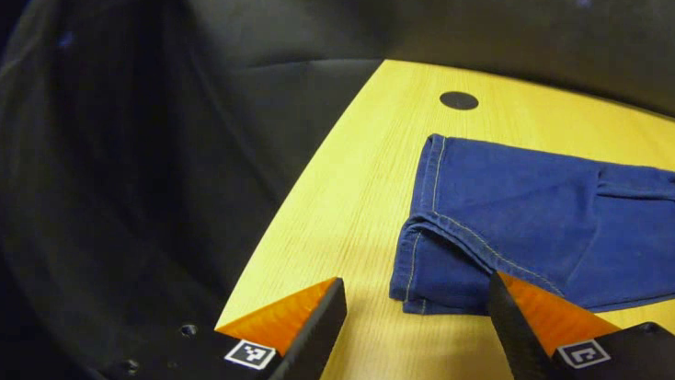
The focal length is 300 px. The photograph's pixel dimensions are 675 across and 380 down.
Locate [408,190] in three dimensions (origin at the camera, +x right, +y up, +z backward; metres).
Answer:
(0.065, -0.001, -0.263)

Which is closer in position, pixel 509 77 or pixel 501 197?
pixel 501 197

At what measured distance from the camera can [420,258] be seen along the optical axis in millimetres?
197

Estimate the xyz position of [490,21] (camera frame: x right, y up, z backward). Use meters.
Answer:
(0.216, 0.292, -0.332)

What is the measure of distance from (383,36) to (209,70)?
14.41 inches

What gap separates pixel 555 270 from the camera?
0.17 metres

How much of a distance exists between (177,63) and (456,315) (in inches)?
25.00

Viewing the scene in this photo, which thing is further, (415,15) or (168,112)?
(168,112)

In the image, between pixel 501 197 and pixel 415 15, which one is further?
pixel 415 15

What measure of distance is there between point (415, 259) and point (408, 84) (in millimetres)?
323

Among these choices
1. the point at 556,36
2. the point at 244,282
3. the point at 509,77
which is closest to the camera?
the point at 244,282

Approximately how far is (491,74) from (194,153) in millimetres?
621

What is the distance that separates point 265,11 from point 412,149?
0.40 m

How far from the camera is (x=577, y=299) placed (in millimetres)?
148

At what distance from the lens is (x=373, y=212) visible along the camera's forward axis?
9.92 inches

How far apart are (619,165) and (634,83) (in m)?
0.26

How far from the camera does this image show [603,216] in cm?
18.8

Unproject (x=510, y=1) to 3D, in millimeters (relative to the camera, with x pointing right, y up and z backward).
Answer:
(233, 315, -288)

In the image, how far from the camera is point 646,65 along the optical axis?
0.782 feet

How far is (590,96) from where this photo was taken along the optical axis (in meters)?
0.35

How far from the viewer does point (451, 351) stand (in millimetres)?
156

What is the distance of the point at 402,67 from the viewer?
44.9 cm

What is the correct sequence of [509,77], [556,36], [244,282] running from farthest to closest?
1. [509,77]
2. [556,36]
3. [244,282]
